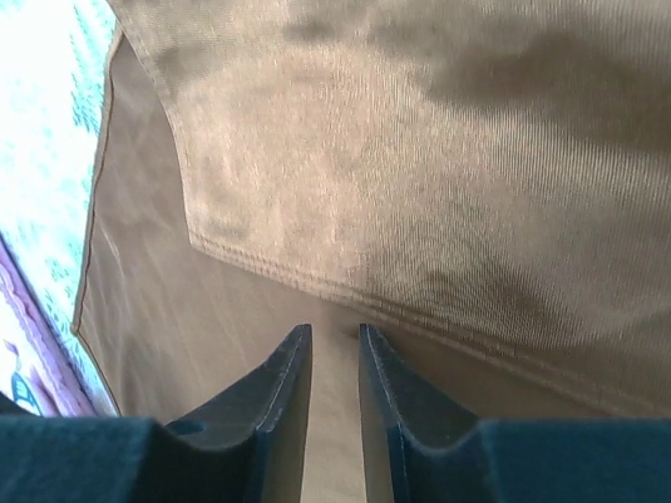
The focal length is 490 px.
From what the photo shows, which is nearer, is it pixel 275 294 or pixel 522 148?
pixel 522 148

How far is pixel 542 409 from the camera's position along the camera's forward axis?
0.115 m

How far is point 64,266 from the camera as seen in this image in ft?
1.228

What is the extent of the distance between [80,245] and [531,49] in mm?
318

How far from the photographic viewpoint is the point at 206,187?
0.198m

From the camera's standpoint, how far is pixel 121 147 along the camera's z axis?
24.7 centimetres

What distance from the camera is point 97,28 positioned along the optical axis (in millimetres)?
236

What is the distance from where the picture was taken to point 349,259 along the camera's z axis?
5.92 inches

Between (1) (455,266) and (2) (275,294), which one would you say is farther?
(2) (275,294)

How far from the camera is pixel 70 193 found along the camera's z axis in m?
0.324

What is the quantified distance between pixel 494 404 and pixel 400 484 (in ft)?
0.231

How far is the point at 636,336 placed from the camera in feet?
0.317

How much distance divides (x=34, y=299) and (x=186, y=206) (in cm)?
35.7

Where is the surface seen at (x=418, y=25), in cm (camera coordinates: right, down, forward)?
(1.9, -5.2, 11.6)

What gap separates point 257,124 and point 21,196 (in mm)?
343

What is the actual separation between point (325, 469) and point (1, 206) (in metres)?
0.457

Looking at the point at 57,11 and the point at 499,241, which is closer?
the point at 499,241

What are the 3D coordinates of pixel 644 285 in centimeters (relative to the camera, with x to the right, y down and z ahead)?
(5.9, 0.7, 9.3)

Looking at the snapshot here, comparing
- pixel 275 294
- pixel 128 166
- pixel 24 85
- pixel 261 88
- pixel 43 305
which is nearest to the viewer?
pixel 261 88

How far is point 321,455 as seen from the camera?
7.38 inches

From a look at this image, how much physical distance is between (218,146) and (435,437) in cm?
14.7

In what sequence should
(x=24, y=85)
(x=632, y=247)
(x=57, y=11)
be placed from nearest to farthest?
(x=632, y=247) → (x=57, y=11) → (x=24, y=85)

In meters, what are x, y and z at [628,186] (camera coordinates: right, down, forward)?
(0.055, -0.012, 0.092)
